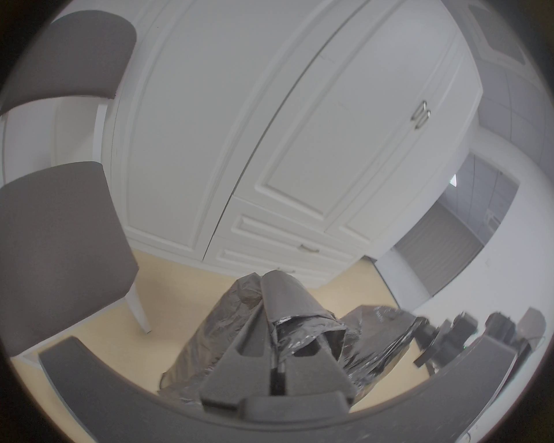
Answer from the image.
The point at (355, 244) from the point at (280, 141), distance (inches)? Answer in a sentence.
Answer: It comes to 24.7 in.
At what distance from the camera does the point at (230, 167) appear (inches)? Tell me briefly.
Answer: Depth: 15.0 in.
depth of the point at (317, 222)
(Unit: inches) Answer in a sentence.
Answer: The point at (317, 222) sits about 22.4 in away.
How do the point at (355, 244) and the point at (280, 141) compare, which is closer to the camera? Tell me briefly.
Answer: Looks like the point at (280, 141).
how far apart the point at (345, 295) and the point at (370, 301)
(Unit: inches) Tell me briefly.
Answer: ~17.4 in
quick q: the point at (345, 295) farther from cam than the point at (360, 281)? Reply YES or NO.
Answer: NO
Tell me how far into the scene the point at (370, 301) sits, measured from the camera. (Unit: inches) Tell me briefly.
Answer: 49.8 in from the camera.
